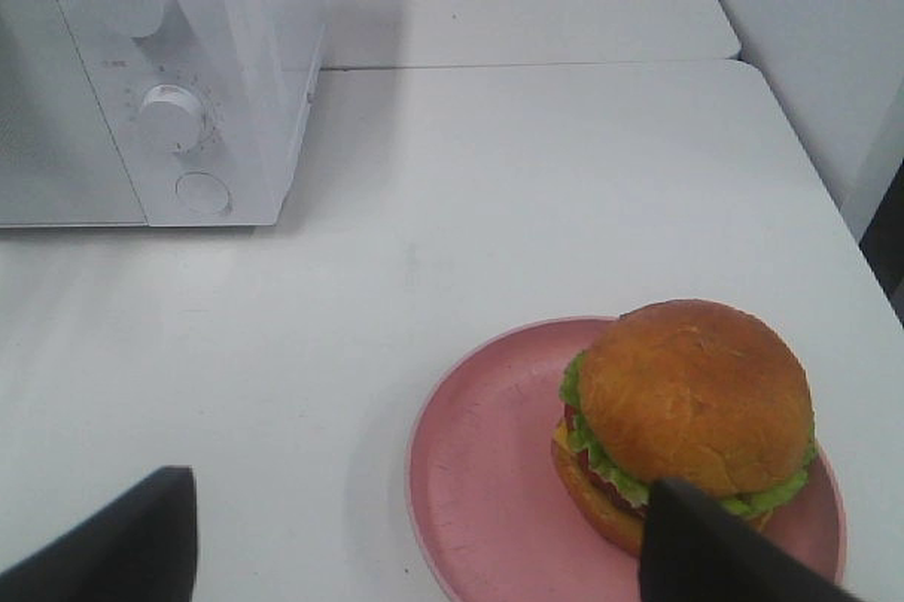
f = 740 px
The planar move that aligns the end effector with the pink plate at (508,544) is 44 mm right and 157 mm down.
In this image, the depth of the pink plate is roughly 367 mm.
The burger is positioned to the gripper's right.
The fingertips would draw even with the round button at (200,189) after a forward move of 408 mm.
